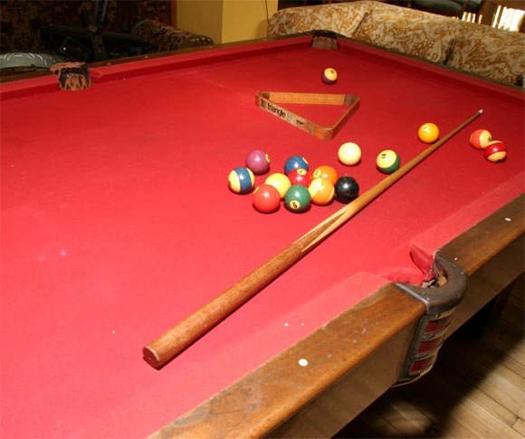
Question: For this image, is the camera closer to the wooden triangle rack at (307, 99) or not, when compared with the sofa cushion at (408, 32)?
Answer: yes

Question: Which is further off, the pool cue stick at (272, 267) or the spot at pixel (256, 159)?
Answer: the spot at pixel (256, 159)

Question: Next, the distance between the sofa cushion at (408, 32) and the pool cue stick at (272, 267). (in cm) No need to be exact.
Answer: 241 cm

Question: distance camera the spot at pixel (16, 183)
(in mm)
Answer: 1831 mm

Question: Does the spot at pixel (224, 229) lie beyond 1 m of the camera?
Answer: yes

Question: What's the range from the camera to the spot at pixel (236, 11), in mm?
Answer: 4260 mm

